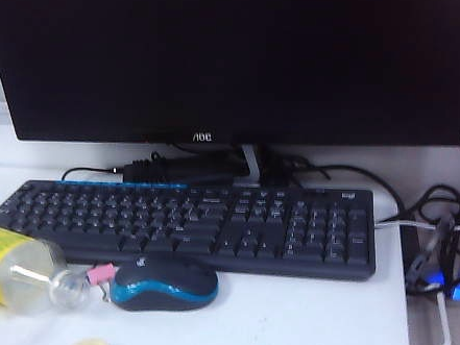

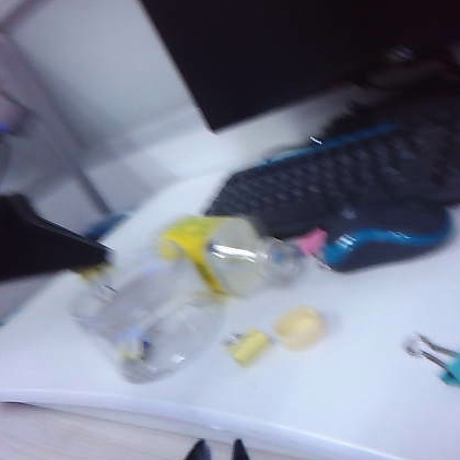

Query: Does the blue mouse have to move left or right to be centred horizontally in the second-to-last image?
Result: right
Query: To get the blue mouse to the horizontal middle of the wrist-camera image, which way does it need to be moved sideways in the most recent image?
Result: left
